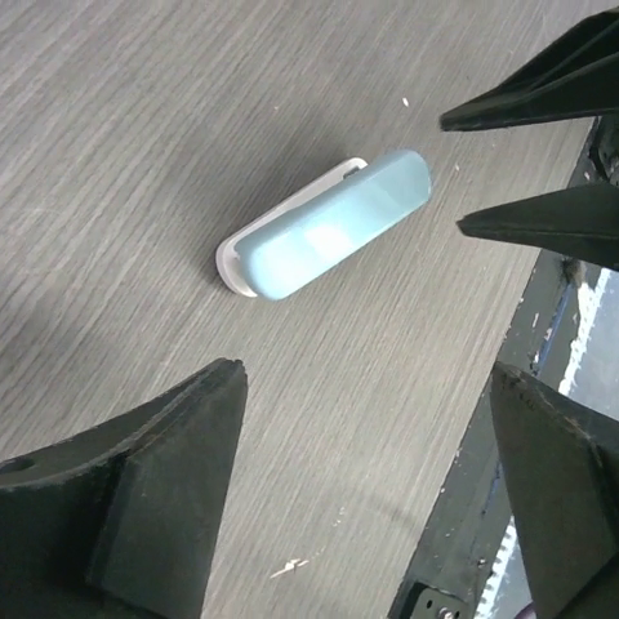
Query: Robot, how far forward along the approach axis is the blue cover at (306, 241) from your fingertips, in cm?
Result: Approx. 8.2 centimetres
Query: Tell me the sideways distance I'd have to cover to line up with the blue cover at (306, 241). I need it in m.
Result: 0.027 metres to the left
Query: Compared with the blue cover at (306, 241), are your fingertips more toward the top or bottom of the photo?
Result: Bottom
